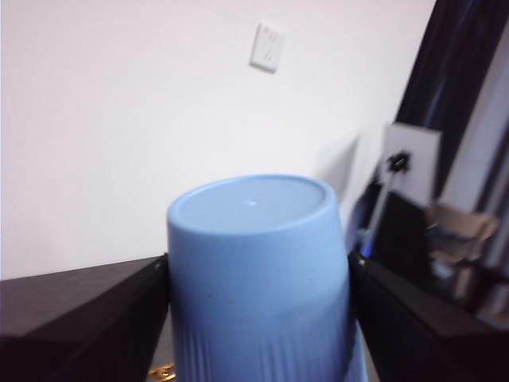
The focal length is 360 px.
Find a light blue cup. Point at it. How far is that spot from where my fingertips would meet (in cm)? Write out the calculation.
Where the fingertips would meet: at (260, 264), depth ≈ 13.3 cm
Light blue cup: at (254, 231), depth ≈ 9.7 cm
Forward = object depth - fingertip depth = 9.7 - 13.3 = -3.6 cm
Right of the fingertips ≈ -0.1 cm
Down from the fingertips ≈ -1.6 cm
Straight-line distance = sqrt(forward^2 + right^2 + down^2) = sqrt((-3.6)^2 + (-0.1)^2 + (-1.6)^2) = 3.9 cm
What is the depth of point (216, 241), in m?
0.098
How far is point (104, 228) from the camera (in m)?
0.729
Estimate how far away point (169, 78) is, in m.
0.689
